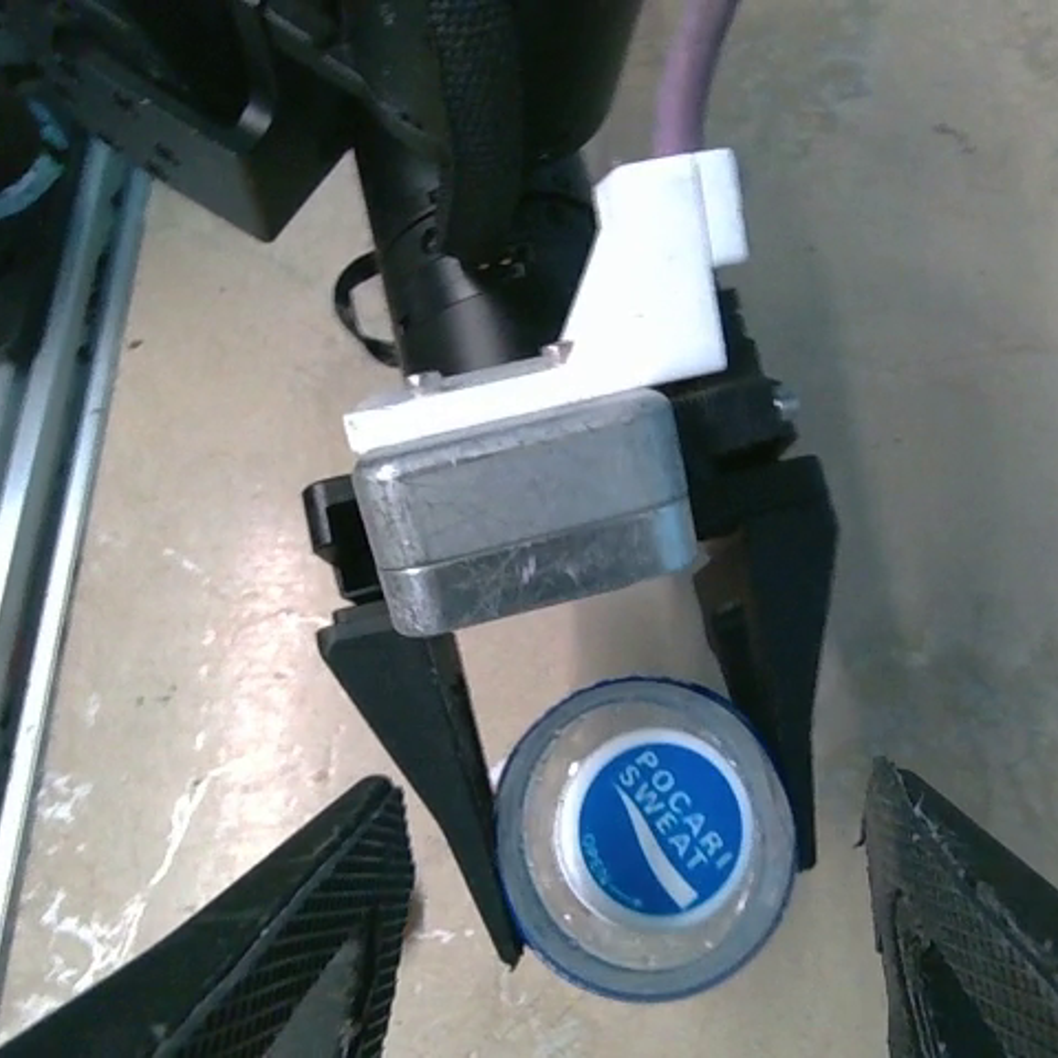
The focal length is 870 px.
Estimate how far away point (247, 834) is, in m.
0.28
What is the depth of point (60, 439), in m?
0.35
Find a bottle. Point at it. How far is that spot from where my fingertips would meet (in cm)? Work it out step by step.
Where the fingertips would meet: pixel (635, 818), depth ~ 9.6 cm
Bottle: pixel (649, 860), depth ~ 15.5 cm
Ahead = object depth - fingertip depth = 15.5 - 9.6 = 5.9 cm
Right of the fingertips ~ 0.3 cm
Down from the fingertips ~ 2.8 cm
Straight-line distance = sqrt(ahead**2 + right**2 + down**2) = sqrt(5.9**2 + 0.3**2 + 2.8**2) = 6.5 cm
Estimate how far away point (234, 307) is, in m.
0.36
